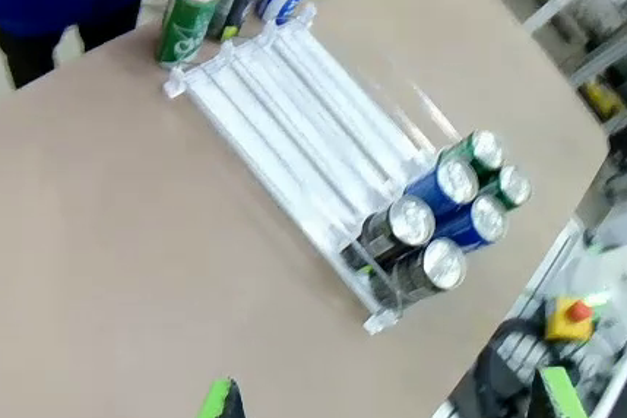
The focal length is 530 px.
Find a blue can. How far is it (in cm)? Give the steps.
Pixel: (447, 189)
Endpoints: (428, 203), (471, 167)
Size in the image = √((471 - 428)² + (203 - 167)²) = 56 px
Real size ≈ 6.1 cm
Depth = focal length × real size / size in the image = 530 × 6.1 / 56 = 57.7 cm
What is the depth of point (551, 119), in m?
0.917
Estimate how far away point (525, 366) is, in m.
0.889
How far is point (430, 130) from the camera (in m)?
0.754
